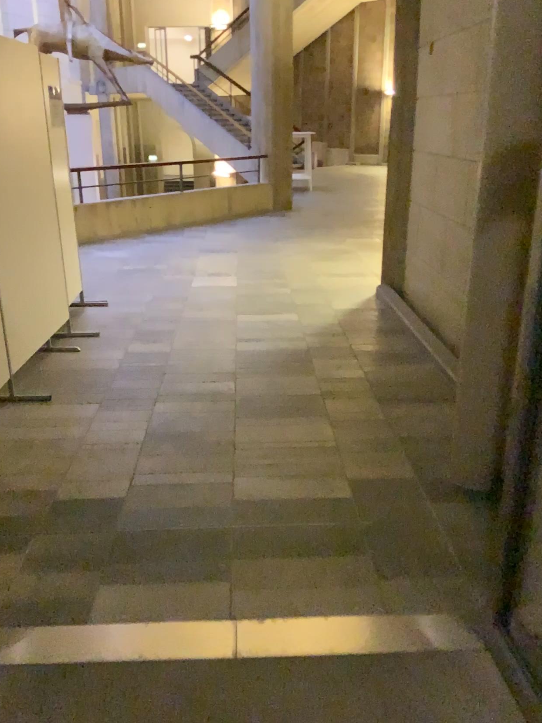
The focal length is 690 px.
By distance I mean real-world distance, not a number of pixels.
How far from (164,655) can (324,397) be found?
208cm

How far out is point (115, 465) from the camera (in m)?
3.16

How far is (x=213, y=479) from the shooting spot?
3048 mm

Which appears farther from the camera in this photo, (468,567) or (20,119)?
(20,119)

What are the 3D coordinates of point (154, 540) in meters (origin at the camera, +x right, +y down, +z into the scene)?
(-0.44, 0.67, 2.59)

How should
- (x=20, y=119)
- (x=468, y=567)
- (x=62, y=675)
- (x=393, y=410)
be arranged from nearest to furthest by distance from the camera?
1. (x=62, y=675)
2. (x=468, y=567)
3. (x=393, y=410)
4. (x=20, y=119)

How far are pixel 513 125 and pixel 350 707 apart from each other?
6.58 ft

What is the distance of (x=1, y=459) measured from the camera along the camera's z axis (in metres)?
3.22

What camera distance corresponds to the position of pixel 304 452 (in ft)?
10.8

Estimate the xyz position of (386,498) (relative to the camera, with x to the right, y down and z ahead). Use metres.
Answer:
(0.48, 0.57, 2.88)

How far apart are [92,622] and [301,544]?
80cm

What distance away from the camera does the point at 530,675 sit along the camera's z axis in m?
1.93

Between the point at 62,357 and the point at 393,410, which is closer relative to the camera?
the point at 393,410

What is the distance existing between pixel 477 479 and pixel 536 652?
990 mm

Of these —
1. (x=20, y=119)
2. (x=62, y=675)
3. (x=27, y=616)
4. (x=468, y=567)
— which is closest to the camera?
(x=62, y=675)

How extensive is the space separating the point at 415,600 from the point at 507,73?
6.03 ft

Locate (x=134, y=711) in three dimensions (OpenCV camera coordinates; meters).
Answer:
(-0.36, 0.93, 1.84)

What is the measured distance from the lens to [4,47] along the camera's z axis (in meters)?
3.79

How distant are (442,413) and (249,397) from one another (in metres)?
1.06

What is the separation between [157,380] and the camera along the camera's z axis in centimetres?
417

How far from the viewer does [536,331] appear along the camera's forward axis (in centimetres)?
174

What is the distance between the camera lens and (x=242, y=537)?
2614 millimetres
